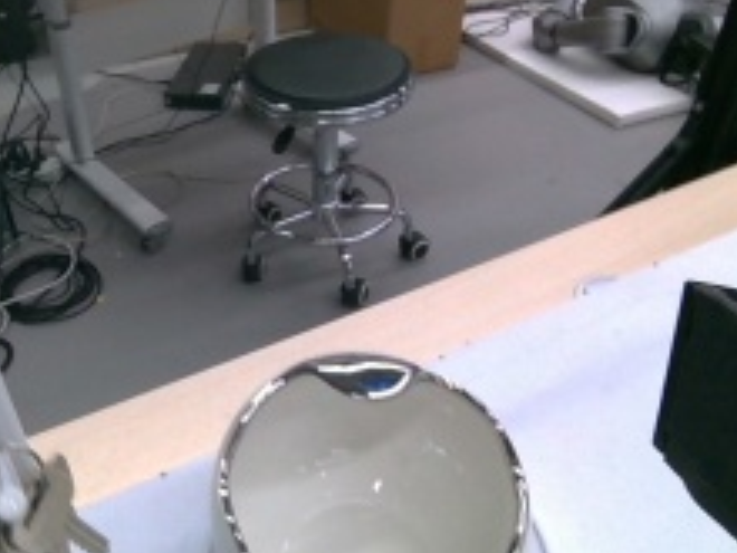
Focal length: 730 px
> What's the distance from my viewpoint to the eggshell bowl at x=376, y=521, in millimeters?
Looks like 367 millimeters.
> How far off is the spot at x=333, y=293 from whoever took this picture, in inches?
Maybe 62.8 inches.
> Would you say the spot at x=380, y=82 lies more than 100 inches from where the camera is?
no
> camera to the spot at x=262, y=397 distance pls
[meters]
Depth: 0.318 meters.
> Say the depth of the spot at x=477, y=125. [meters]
Roughly 2.268 meters from the viewpoint.
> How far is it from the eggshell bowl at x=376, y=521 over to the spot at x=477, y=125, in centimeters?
Roughly 201.0 centimeters.
